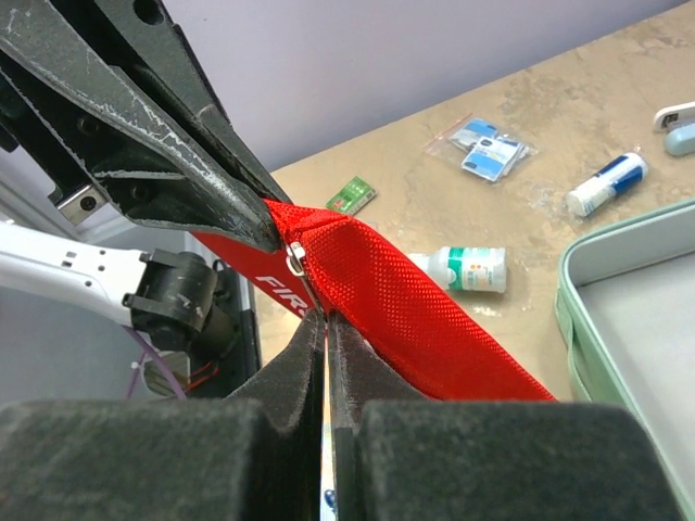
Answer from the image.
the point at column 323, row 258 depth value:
12.4 cm
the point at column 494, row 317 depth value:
47.8 cm
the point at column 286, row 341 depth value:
53.8 cm
